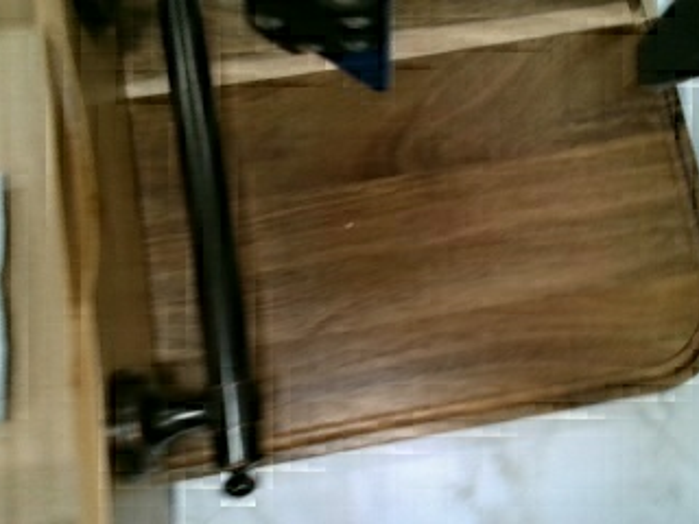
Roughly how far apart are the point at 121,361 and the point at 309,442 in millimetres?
112

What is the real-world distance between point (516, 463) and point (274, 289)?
17.1 centimetres

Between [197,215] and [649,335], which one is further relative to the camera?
[649,335]

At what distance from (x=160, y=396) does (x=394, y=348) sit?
0.434 feet

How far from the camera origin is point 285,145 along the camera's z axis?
405 millimetres

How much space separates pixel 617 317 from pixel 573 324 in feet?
0.085

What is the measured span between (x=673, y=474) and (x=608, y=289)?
111 mm

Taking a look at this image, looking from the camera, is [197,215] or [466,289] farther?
[466,289]

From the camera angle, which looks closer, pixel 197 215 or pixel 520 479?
pixel 197 215

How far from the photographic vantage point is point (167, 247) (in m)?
0.393

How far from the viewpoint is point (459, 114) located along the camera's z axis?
1.335 feet

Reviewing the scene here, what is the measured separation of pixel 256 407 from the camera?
0.312 metres

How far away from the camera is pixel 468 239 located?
392mm

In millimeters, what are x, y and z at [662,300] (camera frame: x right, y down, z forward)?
(182, 22, 386)

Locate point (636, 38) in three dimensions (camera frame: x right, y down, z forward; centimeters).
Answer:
(18.0, -14.0, 41.4)

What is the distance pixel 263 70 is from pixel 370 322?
166mm

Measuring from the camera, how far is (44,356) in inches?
14.45

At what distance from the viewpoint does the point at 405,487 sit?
38.1 cm

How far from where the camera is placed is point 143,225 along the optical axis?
39.5 cm

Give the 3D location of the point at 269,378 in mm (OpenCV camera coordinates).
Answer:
(-44, 65, 379)

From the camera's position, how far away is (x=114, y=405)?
29.2 centimetres
